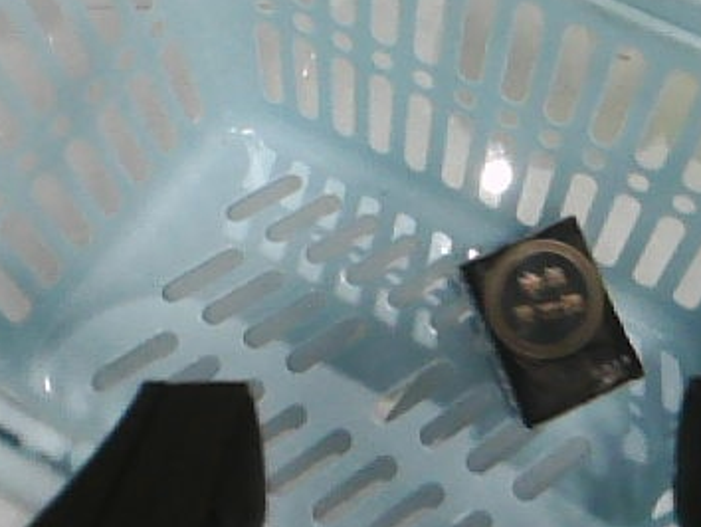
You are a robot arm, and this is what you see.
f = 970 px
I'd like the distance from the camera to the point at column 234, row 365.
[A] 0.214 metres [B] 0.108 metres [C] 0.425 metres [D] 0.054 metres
[C]
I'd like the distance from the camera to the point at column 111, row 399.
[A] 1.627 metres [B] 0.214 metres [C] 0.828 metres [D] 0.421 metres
[D]
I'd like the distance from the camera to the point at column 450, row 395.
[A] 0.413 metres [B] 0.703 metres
[A]
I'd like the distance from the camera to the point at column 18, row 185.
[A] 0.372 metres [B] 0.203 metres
[A]
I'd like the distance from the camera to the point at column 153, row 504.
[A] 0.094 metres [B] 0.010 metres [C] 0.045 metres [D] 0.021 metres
[A]
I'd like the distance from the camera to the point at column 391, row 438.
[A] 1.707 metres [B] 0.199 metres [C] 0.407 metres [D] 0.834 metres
[C]
